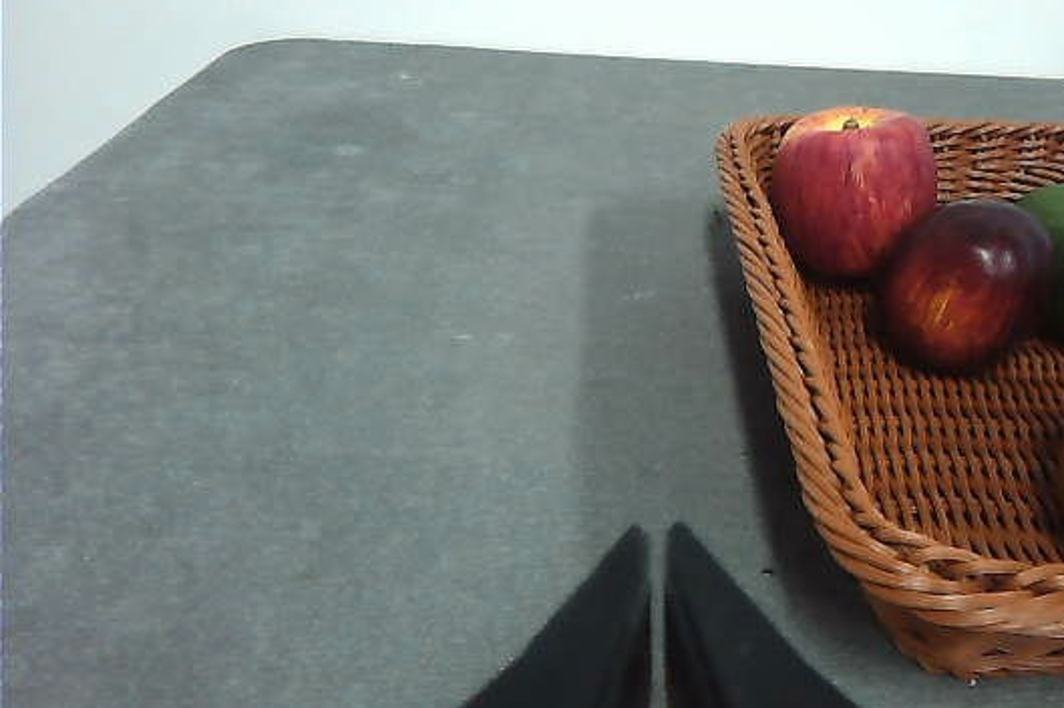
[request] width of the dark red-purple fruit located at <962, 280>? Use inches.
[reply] Best guess: 2.7 in.
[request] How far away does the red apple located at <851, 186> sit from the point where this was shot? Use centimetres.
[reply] About 36.4 cm from the camera.
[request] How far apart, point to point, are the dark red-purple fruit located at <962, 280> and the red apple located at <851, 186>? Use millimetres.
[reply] Somewhere around 66 mm.
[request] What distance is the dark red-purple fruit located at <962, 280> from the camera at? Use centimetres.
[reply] Looks like 32.1 cm.
